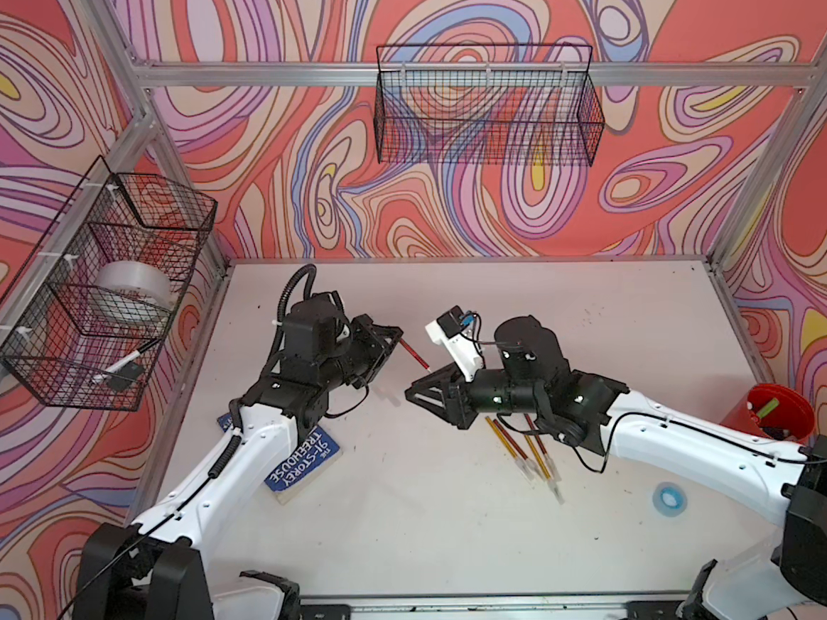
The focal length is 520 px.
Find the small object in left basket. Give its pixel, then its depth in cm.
(121, 374), 73.2 cm
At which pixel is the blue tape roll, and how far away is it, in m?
(669, 498), 0.873 m
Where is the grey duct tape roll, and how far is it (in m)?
(135, 293), 0.741 m
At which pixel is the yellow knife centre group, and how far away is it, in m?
(522, 466), 0.903 m
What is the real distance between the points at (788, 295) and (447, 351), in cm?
75.6
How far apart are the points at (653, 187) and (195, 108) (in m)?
0.936
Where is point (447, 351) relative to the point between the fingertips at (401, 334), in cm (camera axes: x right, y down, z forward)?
7.4, 1.5, -16.0
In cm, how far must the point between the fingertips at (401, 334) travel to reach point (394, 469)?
25.6
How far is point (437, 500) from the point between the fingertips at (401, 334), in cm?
29.8
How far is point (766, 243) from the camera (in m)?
1.091
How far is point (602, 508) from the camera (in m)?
0.863
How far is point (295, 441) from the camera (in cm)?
58.7
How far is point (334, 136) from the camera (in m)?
1.032
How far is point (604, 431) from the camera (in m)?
0.552
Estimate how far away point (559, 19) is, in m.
0.876
